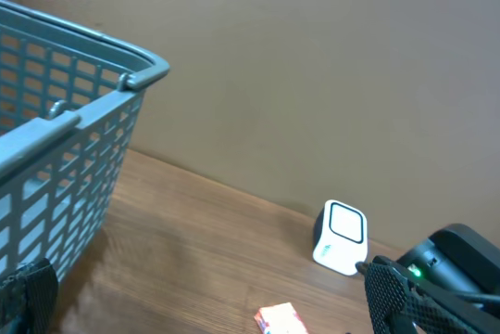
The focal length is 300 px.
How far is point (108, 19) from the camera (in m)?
0.611
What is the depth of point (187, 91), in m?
0.650
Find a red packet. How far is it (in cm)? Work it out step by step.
Pixel: (277, 318)
Edge pixels: (254, 318), (299, 318)
Size in the image = 299 - 254 = 45 px
True size ≈ 6.2 cm
Distance = focal length · true size / size in the image = 300 · 6.2 / 45 = 41.3 cm
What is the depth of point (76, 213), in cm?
28.3
